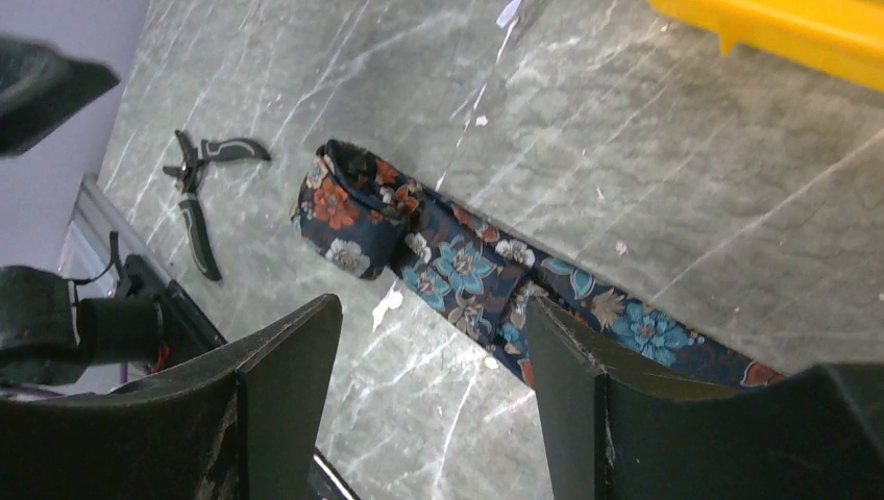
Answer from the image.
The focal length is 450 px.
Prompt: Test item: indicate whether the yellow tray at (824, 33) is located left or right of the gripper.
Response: Pretty sure it's right.

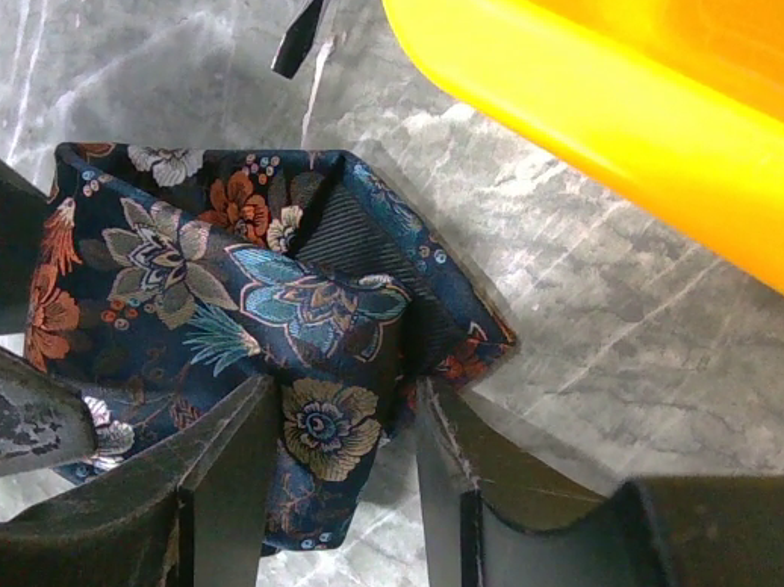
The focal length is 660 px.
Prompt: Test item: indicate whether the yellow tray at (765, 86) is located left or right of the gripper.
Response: Pretty sure it's right.

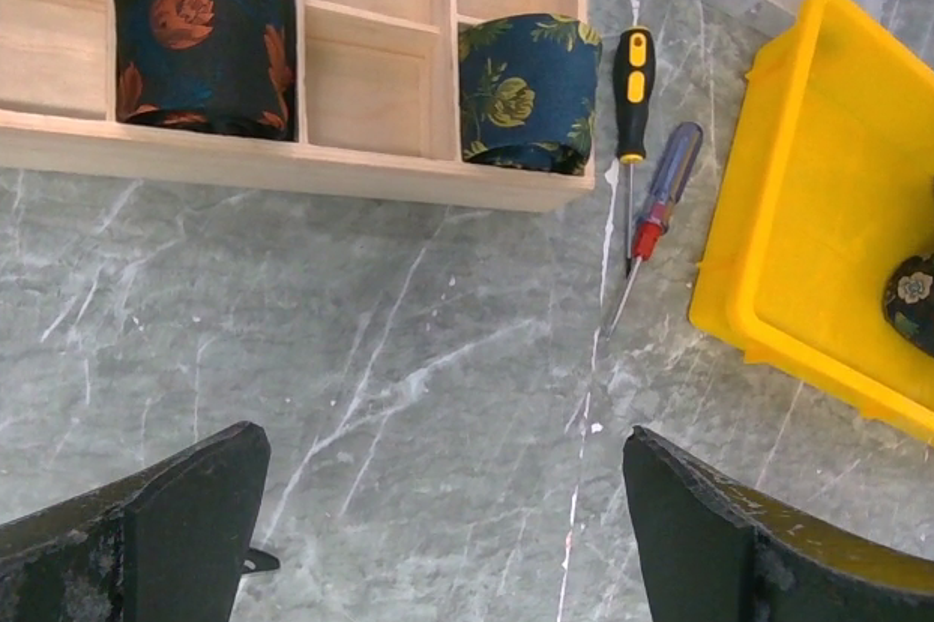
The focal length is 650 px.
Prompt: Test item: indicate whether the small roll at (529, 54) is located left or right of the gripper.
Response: Pretty sure it's right.

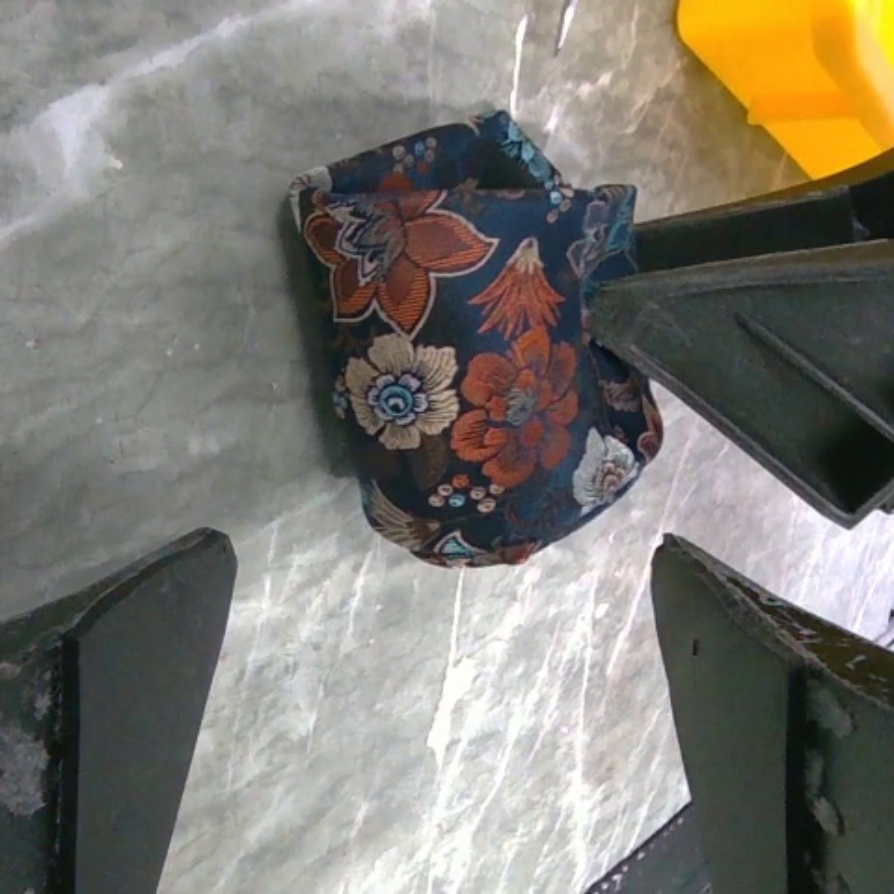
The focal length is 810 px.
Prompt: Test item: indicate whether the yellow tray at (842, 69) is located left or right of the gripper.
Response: Pretty sure it's right.

